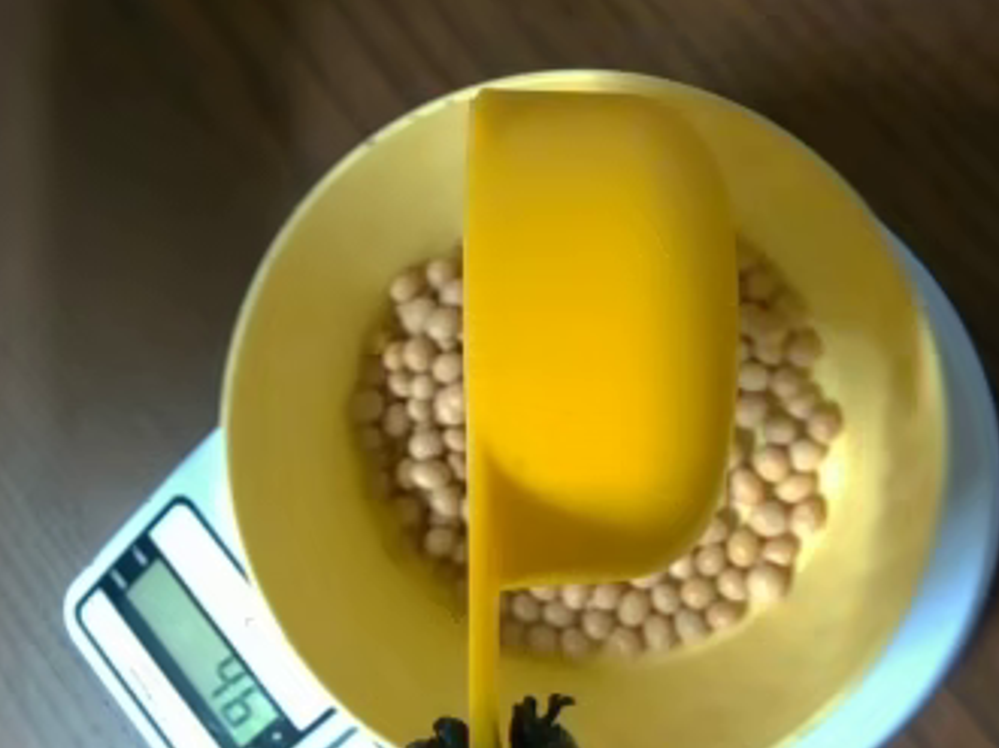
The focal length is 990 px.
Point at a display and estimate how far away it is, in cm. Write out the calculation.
Location: (216, 673)
Edge pixels: (140, 575), (259, 732)
Size in pixels = √((259 − 140)² + (732 − 575)²) = 197 px
Physical size ≈ 5.2 cm
Depth = focal length × physical size / size in pixels = 990 × 5.2 / 197 = 26.1 cm
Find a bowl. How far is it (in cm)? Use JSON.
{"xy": [688, 710], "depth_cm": 17.5}
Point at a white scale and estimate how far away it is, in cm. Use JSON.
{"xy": [249, 734], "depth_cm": 25.4}
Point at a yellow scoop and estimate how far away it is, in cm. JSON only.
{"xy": [600, 246], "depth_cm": 10.8}
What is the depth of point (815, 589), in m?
0.17
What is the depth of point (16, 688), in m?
0.30
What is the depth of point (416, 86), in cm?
24.7
